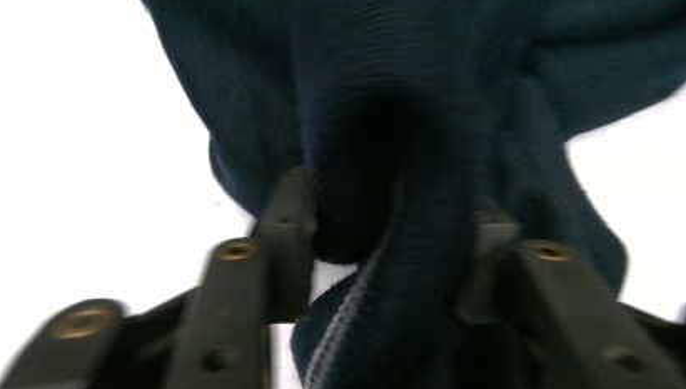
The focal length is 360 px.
Prompt: What's the z-distance of the spot at pixel <334, 194> from the camera (cm)?
Response: Around 9.1 centimetres

Prompt: What's the z-distance of the spot at pixel <439, 217> from the camera (cm)?
Response: Around 8.0 centimetres

Prompt: What's the z-distance of the garment at <394, 102> from the camera (cm)?
Response: Around 7.9 centimetres

Prompt: What's the z-distance of the spot at pixel <388, 304> from the camera (cm)?
Response: Around 7.8 centimetres

Prompt: What's the z-distance of the spot at pixel <75, 22> from the camera (cm)?
Response: Around 17.2 centimetres

